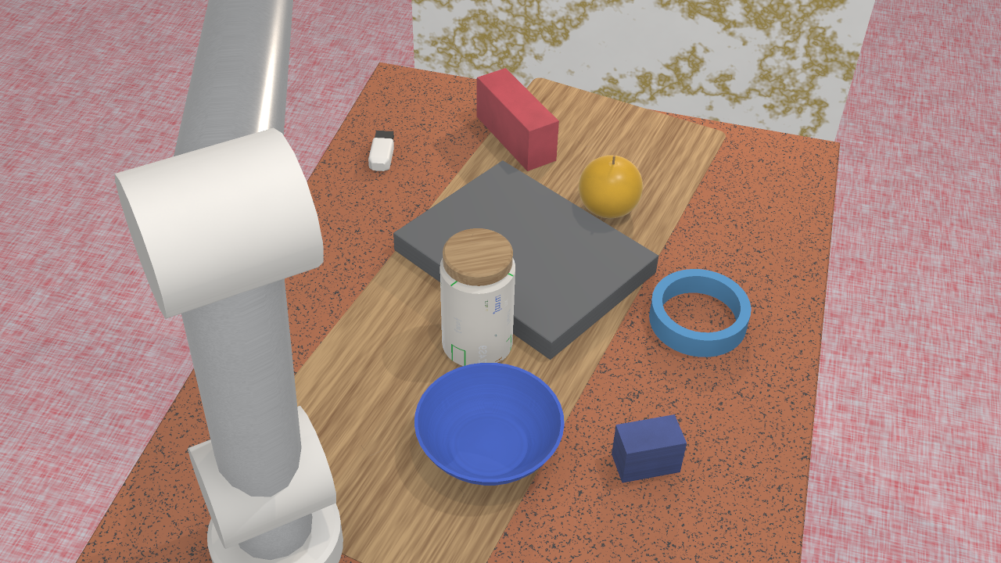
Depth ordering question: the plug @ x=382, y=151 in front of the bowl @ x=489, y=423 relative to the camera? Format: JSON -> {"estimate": false}
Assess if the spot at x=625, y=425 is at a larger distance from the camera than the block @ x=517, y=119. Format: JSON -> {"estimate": false}
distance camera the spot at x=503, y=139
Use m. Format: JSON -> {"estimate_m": 1.30}
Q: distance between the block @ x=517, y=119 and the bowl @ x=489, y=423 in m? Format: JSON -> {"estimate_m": 0.38}
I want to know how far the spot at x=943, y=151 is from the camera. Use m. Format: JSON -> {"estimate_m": 2.44}
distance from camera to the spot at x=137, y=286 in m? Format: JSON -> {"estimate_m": 2.11}
